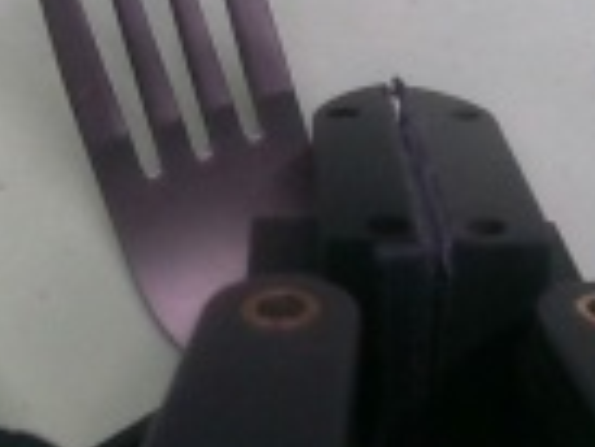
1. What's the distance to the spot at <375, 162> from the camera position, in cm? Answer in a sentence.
The spot at <375, 162> lies at roughly 9.1 cm from the camera.
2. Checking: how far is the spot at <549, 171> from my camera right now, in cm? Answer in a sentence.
The spot at <549, 171> is at a depth of 11.3 cm.
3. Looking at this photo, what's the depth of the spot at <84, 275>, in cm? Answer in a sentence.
The depth of the spot at <84, 275> is 10.3 cm.
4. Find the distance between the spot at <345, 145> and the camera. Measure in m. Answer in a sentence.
The spot at <345, 145> is at a depth of 0.093 m.
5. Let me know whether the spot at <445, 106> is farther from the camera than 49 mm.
yes
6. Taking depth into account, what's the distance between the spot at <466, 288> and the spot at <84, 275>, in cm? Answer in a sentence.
Measured in 3D, the distance from the spot at <466, 288> to the spot at <84, 275> is 4.3 cm.
